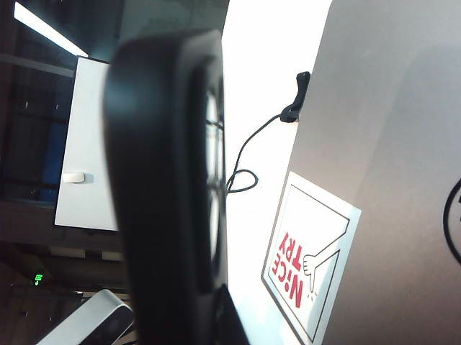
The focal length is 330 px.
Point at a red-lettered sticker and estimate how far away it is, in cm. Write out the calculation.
Location: (310, 258)
Edges: (286, 318), (325, 191)
Span in pixels = √((325 − 286)² + (318 − 191)²) = 133 px
Physical span ≈ 9.2 cm
Distance = focal length × physical span ÷ span in pixels = 330 × 9.2 ÷ 133 = 22.8 cm
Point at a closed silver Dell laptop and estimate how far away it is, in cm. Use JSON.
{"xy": [396, 107], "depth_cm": 16.0}
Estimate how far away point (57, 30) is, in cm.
325.0
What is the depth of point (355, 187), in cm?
17.9
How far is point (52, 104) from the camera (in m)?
3.888
